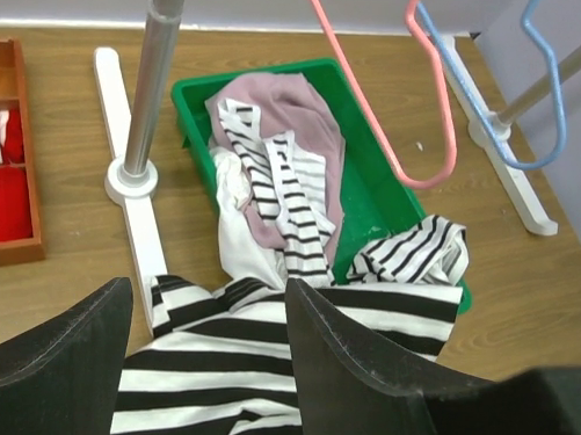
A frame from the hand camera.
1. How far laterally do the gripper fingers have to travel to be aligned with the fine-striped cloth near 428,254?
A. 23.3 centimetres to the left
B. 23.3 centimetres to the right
B
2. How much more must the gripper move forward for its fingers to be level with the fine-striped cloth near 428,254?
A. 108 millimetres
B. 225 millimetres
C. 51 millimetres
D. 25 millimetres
B
